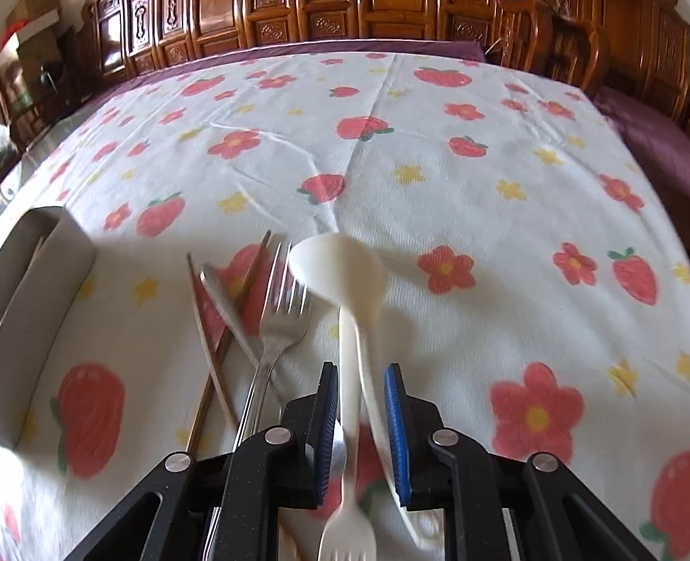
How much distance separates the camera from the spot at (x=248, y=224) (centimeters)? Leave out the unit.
22.3

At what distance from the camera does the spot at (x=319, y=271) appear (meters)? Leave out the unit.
0.158

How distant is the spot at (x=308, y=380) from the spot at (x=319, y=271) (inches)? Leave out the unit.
2.1

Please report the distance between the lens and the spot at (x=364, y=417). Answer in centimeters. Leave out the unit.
14.3

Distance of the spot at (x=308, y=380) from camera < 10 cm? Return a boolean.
false

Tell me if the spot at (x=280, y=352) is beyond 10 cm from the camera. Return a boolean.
true

